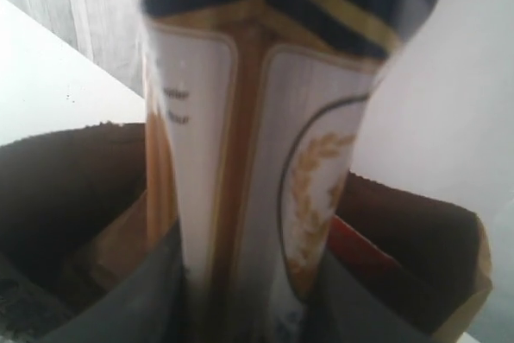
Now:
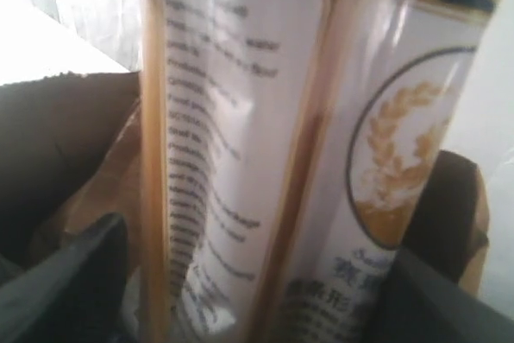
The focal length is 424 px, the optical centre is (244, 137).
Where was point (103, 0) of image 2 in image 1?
[122, 30]
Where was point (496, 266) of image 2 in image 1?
[499, 304]
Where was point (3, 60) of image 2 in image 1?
[25, 86]
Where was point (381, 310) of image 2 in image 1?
on the gripper
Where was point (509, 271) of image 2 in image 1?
[512, 310]
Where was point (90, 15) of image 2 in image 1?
[108, 42]
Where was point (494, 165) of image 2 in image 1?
[497, 205]
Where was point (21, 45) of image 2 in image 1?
[42, 71]
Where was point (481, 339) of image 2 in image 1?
on the gripper
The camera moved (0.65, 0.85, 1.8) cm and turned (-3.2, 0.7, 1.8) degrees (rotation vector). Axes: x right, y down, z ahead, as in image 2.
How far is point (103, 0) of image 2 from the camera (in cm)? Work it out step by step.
Match in image 1: (122, 30)
Lens distortion: small
Without the rotation = (122, 30) rotated by (3.2, -0.7, -1.8) degrees = (111, 8)
Disparity in x = 111 - 103 = 8 px, too small to triangulate
Estimated depth ≈ 78.5 cm
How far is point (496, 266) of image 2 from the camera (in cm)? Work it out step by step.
Match in image 1: (499, 304)
Lens distortion: small
Without the rotation = (499, 304) rotated by (3.2, -0.7, -1.8) degrees = (492, 268)
Disparity in x = 492 - 496 = -4 px, too small to triangulate
Estimated depth ≈ 45.8 cm
